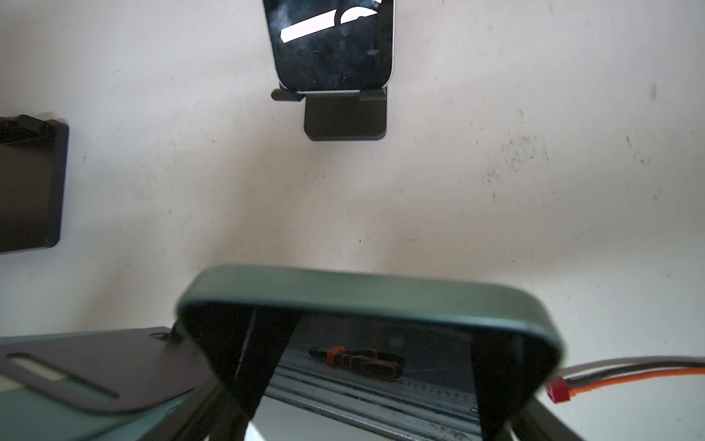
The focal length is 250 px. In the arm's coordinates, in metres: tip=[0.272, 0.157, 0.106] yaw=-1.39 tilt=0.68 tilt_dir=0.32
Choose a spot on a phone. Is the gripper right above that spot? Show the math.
Phone: pixel (331, 39)
Going straight down, the gripper lands at: (373, 313)
Gap right in the picture ≈ -0.020 m
Gap up in the picture ≈ 0.153 m
Picture right, in the arm's axes = (cos(yaw), sin(yaw)) = (cos(-1.39), sin(-1.39)) = (0.180, -0.984)
Picture up, in the arm's axes = (-sin(yaw), cos(yaw)) = (0.984, 0.180)
Move = gap right × picture right + gap up × picture up = -0.020 × (0.180, -0.984) + 0.153 × (0.984, 0.180) = (0.147, 0.047) m
New position = tip + move = (0.272, 0.157) + (0.147, 0.047) = (0.419, 0.204) m
Length of the move = √(0.147² + 0.047²) = 0.154 m
Lined up (within 0.02 m)? 0.154 ≥ 0.02, so no
